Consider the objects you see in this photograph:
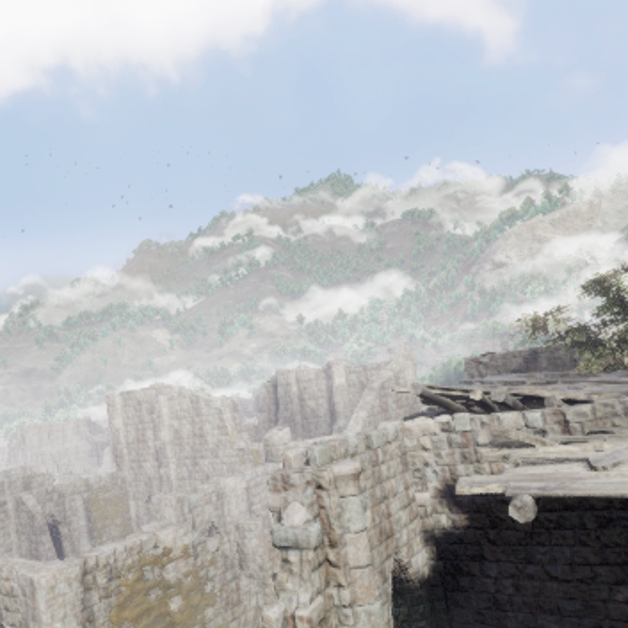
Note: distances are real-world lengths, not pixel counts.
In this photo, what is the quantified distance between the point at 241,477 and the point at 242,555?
7281 millimetres

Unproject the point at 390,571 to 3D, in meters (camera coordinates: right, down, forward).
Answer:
(1.68, 5.98, 12.81)

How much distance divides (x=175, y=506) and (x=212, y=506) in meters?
3.13

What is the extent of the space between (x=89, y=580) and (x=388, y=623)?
353 inches

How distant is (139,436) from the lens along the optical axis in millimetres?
40262

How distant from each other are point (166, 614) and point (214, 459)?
63.2ft

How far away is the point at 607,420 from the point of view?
14.0m

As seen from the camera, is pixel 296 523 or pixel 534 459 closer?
pixel 296 523

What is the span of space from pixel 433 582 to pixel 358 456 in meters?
5.14

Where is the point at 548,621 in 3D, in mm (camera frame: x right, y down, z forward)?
(5577, 7585, 14095)

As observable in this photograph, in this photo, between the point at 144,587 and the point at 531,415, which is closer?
the point at 531,415

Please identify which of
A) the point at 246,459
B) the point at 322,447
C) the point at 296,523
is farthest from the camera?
the point at 246,459

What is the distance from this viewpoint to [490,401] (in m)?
16.9

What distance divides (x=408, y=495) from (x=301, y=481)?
526 cm

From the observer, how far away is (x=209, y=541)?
20.2 meters

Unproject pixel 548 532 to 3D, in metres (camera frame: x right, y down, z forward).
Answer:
(5.51, 5.41, 14.26)

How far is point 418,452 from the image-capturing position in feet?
50.4

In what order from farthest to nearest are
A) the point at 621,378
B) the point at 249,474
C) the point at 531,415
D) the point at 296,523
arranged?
the point at 249,474 > the point at 621,378 > the point at 531,415 > the point at 296,523

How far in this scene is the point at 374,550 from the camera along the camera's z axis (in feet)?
40.2

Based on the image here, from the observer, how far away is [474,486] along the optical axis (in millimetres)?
9862

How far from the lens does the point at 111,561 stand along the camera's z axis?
53.2ft

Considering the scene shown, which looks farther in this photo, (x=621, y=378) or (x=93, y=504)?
(x=93, y=504)

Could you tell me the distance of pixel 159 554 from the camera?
17940 millimetres
